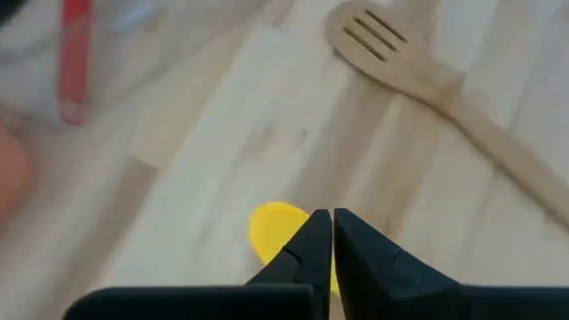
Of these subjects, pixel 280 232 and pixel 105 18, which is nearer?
pixel 280 232

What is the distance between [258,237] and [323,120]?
0.100 m

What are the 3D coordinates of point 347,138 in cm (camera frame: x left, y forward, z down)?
(-4.8, 25.2, -1.6)

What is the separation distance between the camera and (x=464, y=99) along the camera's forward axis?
0.251 m

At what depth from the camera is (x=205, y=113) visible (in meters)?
0.268

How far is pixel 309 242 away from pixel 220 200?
0.179 m

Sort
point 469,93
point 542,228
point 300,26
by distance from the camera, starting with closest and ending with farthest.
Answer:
point 542,228
point 469,93
point 300,26

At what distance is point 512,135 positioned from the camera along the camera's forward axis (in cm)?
24.0

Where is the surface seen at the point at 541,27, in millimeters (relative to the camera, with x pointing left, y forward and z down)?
(-211, 262, -109)

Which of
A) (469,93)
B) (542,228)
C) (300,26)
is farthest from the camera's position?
(300,26)

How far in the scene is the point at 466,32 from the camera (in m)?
0.267

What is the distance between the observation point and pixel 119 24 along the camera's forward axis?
0.298 metres

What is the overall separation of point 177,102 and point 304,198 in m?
0.128

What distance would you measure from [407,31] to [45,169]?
30.7cm

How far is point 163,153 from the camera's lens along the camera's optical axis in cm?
26.2

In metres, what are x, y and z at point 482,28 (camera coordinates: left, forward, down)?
(-0.164, 0.266, -0.109)

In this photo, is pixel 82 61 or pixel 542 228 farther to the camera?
pixel 82 61

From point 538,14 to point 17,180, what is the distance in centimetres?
42.5

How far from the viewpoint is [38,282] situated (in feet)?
0.800

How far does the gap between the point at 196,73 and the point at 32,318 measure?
0.696 ft

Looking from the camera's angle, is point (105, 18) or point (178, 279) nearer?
point (178, 279)

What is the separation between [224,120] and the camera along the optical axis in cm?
26.5

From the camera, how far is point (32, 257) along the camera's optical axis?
24.9 centimetres
